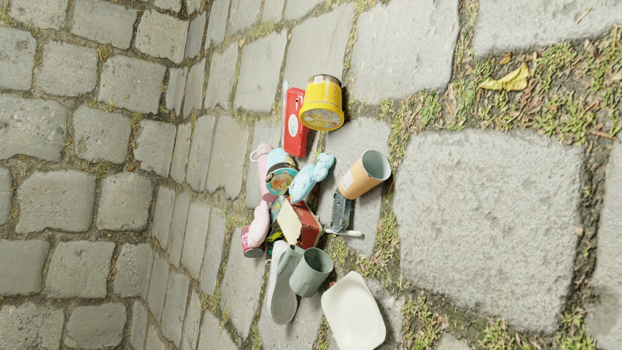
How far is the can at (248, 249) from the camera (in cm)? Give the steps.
Edge pixels: (246, 225), (254, 257)
Real span: about 11.0 cm
Span in the image = sqrt((254 - 246)^2 + (257 - 225)^2) = 33 px
Focal length: about 450 px
Depth = focal length * real span / span in the image = 450 * 11.0 / 33 = 150.0 cm
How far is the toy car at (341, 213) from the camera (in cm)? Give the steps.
Edge pixels: (338, 189), (333, 231)
Real span: about 10.5 cm
Span in the image = sqrt((338 - 333)^2 + (231 - 189)^2) = 42 px
Depth = focal length * real span / span in the image = 450 * 10.5 / 42 = 112.5 cm
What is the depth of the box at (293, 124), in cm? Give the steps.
Edge pixels: (296, 87), (295, 156)
Real span: about 20.2 cm
Span in the image = sqrt((296 - 295)^2 + (156 - 87)^2) = 69 px
Depth = focal length * real span / span in the image = 450 * 20.2 / 69 = 131.7 cm
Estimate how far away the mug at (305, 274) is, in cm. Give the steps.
Edge pixels: (324, 251), (293, 292)
Real span: about 13.1 cm
Span in the image = sqrt((324 - 293)^2 + (292 - 251)^2) = 51 px
Depth = focal length * real span / span in the image = 450 * 13.1 / 51 = 115.6 cm
